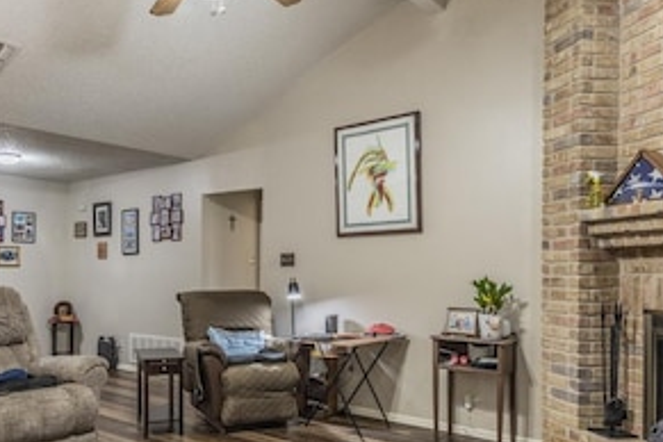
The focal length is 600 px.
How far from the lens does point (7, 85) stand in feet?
13.1

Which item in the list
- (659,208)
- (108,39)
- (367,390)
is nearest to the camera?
(659,208)

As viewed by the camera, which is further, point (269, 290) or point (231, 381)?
point (269, 290)

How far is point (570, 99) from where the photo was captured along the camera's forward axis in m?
3.75

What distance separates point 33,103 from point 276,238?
7.49 ft

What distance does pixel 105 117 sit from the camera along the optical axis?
482 cm

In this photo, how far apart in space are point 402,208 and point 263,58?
5.23ft

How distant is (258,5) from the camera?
421cm

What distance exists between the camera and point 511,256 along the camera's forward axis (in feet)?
13.6

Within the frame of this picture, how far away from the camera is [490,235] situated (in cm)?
424

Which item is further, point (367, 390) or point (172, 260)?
point (172, 260)

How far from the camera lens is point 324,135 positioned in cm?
510

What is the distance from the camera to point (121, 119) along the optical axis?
16.2ft

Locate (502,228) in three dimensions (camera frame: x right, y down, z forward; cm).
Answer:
(105, 7, 419)

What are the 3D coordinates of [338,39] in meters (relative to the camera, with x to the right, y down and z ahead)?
(0.00, -1.42, 4.95)

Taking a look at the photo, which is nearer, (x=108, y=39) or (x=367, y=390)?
(x=108, y=39)

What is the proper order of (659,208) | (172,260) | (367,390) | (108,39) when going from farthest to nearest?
(172,260)
(367,390)
(108,39)
(659,208)

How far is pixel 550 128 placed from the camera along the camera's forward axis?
3.89 meters

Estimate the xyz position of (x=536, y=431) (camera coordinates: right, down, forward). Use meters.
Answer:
(1.23, 1.34, 4.01)

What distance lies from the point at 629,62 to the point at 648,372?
1.70m

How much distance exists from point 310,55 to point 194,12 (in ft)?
4.03

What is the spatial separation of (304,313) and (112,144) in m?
2.34

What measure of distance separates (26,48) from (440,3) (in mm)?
2795
